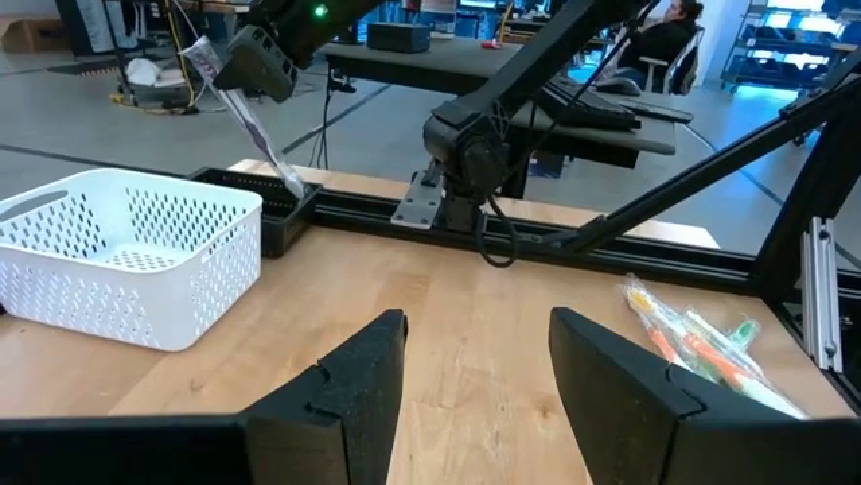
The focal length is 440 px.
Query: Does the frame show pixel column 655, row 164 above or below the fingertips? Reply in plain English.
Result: In the frame, pixel column 655, row 164 is above the fingertips.
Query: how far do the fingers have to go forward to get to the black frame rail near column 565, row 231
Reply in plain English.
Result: Measured along the approach axis, the fingertips are short of the black frame rail near column 565, row 231 by 397 millimetres.
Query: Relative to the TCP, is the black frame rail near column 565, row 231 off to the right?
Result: Yes
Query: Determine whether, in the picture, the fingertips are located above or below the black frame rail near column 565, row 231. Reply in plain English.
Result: In the picture, the fingertips are below the black frame rail near column 565, row 231.
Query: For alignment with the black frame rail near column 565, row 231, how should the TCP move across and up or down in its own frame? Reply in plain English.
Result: Aligning the claw with the black frame rail near column 565, row 231 in the gripper frame takes 144 millimetres to the right and 104 millimetres down.
